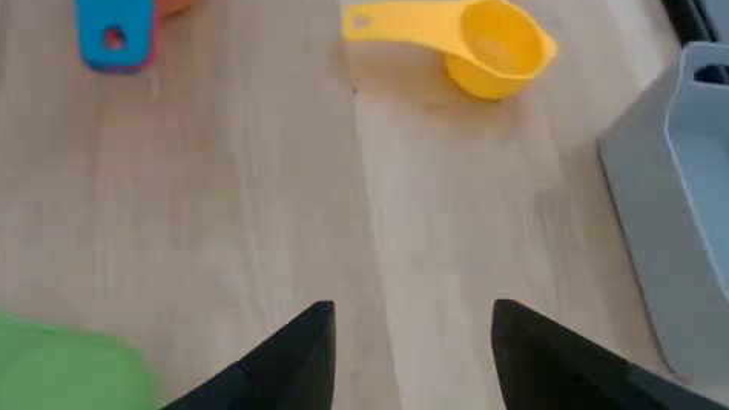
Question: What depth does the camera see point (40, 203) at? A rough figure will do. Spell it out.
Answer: Twenty-three centimetres

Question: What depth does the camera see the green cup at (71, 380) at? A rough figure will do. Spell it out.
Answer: Eighteen centimetres

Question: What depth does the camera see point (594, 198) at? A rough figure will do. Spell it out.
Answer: Thirty-three centimetres

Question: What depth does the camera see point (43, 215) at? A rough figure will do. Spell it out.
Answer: Twenty-three centimetres

